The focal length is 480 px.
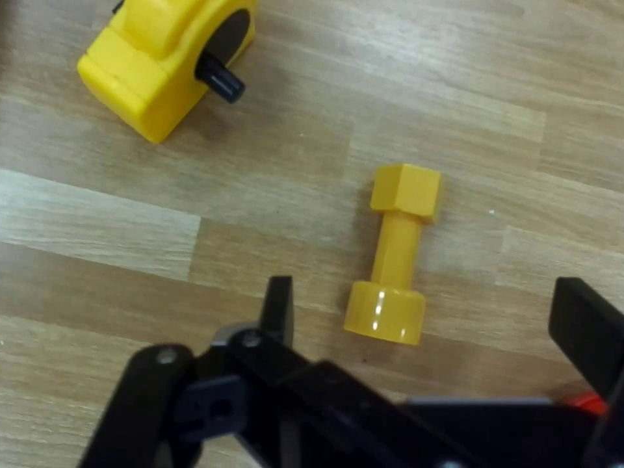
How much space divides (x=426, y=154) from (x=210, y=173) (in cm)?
9.3

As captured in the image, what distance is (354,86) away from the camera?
0.206 meters

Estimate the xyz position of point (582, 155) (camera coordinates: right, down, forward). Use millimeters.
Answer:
(124, -36, 213)

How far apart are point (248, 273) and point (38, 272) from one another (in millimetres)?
81

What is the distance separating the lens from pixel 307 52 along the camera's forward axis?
8.06 inches

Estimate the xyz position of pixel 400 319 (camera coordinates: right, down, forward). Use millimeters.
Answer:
(33, 32, 176)

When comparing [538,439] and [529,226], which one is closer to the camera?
[538,439]

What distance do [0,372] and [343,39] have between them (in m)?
0.192

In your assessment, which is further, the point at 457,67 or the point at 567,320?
the point at 457,67

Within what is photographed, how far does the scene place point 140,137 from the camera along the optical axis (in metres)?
0.197

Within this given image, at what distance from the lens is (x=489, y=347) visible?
0.204 metres

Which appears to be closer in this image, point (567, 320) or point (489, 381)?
point (567, 320)

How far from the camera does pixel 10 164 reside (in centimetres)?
19.2

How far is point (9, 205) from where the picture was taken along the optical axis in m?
0.192

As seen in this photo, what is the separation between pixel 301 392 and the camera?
9.0cm

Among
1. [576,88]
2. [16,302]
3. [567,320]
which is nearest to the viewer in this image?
[567,320]

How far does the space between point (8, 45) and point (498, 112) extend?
0.204 metres

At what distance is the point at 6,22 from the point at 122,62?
0.076m

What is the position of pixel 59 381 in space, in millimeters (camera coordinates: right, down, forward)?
(-98, 58, 190)

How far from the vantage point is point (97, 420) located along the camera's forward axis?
0.626 ft

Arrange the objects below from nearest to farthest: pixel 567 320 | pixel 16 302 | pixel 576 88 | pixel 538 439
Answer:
pixel 538 439 → pixel 567 320 → pixel 16 302 → pixel 576 88

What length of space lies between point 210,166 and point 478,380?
14.5 cm

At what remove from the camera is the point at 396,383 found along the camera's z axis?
0.199 metres
